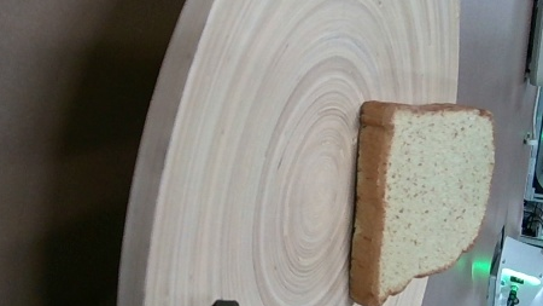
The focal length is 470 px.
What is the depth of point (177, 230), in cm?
11.5
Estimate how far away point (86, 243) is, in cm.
13.5
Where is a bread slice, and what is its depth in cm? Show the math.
Position in the image: (427, 156)
Edge pixels: (418, 275), (429, 105)
Apparent size = sqrt((429 - 418)^2 + (275 - 105)^2) = 170 px
Actual size: about 10.1 cm
Depth = focal length * actual size / apparent size = 470 * 10.1 / 170 = 27.9 cm
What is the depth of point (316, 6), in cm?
18.0
